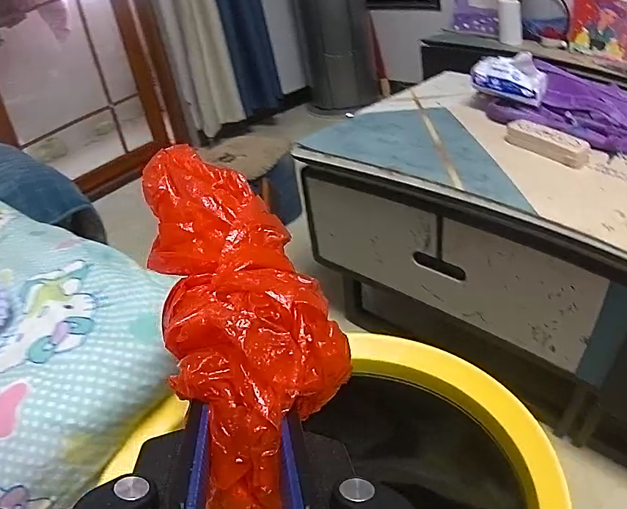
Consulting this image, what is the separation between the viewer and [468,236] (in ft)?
2.21

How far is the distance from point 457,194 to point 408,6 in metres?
1.91

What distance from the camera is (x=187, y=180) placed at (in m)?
0.17

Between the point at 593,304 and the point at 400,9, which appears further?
the point at 400,9

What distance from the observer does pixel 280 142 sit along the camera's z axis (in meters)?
1.43

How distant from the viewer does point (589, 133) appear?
0.72 metres

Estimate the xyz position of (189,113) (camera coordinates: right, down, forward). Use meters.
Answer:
(-0.599, -0.718, 2.122)

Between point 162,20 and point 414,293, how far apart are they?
5.842 ft

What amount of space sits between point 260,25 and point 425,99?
1343 mm

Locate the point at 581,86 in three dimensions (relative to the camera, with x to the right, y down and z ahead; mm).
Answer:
(618, -385, 839)

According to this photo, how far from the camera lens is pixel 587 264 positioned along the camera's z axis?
1.771ft

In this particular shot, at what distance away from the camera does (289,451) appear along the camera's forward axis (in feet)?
0.30

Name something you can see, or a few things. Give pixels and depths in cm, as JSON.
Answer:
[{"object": "crumpled red plastic bag", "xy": [240, 323], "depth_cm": 11.5}]

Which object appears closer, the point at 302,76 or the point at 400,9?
the point at 400,9

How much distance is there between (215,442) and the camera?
0.350ft

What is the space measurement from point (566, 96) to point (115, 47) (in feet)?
6.35

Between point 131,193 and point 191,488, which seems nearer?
point 191,488

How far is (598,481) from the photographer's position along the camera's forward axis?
24.58 inches
